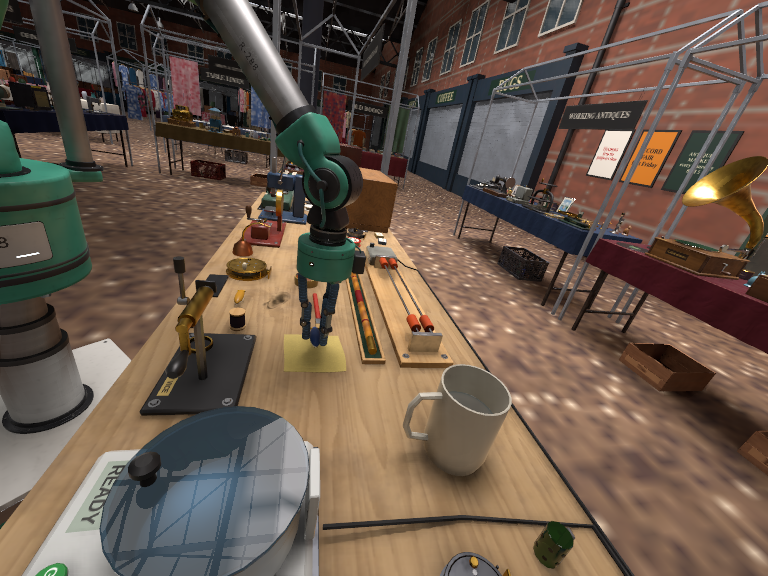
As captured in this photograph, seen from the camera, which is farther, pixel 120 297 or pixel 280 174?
pixel 120 297

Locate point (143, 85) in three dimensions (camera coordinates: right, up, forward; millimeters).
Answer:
(-8874, 7472, 11553)

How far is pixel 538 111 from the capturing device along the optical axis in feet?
22.476

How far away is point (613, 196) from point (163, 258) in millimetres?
6237

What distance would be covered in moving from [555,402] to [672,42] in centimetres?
569.9

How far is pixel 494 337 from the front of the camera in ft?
8.081

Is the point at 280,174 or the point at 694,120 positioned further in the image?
the point at 694,120

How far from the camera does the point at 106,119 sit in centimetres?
477.2

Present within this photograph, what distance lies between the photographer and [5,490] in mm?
763

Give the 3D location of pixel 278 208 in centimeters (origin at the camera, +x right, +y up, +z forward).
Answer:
(-40.0, 30.2, 118.8)

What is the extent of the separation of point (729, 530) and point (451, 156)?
10852 mm

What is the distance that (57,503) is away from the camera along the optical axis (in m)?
0.347

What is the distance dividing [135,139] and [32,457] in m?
10.919

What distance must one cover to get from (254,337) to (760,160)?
285.4 cm

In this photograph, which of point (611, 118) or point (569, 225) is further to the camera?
point (611, 118)

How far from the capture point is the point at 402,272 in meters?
1.139

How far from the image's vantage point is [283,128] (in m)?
0.461

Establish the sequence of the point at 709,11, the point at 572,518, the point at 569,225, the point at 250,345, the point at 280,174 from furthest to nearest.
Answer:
the point at 709,11 > the point at 569,225 > the point at 280,174 > the point at 250,345 > the point at 572,518

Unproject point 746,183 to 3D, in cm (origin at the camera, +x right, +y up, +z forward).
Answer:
(221.0, 63.7, 190.9)

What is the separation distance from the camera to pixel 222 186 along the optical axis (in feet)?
17.934

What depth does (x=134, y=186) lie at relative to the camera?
14.763 feet

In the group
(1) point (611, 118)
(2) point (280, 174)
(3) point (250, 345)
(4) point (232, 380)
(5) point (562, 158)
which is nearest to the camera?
(4) point (232, 380)

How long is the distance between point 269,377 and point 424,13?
65.924 feet
